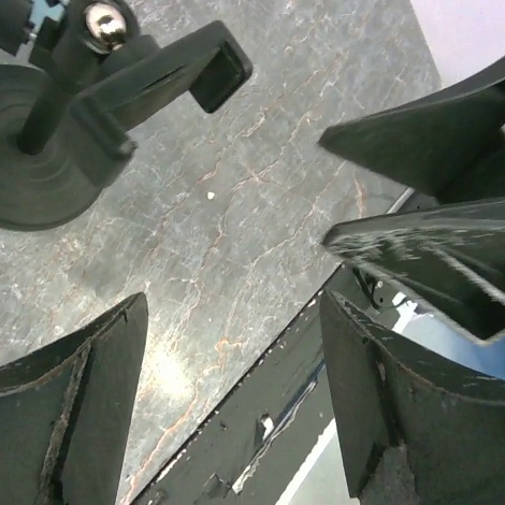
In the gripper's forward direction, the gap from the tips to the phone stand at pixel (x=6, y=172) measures 0.128 meters.
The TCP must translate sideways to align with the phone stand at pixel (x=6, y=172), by 0.146 meters to the left.
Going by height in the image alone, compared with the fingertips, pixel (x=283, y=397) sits lower.
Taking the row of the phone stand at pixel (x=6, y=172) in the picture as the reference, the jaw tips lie below it.
